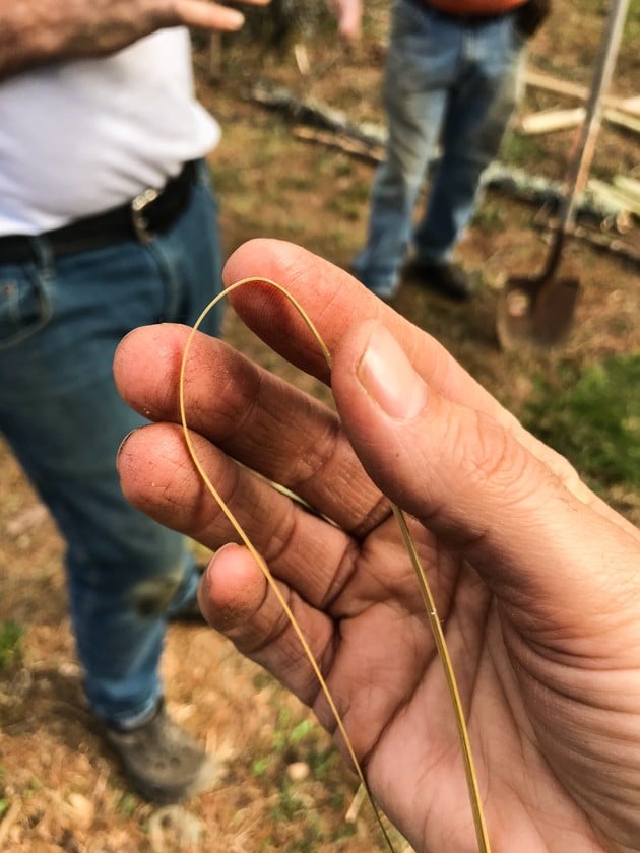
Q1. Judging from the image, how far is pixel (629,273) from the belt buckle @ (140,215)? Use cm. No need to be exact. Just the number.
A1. 176

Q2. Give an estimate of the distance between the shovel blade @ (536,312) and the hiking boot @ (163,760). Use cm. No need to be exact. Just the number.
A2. 131

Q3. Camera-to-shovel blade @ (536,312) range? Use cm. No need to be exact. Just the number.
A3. 244

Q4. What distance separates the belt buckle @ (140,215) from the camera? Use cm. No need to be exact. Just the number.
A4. 127

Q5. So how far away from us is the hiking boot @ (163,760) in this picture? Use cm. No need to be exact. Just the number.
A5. 161

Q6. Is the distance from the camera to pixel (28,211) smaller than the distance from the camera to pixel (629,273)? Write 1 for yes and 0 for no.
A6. 1

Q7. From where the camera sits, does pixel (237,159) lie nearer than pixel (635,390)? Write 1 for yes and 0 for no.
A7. 0

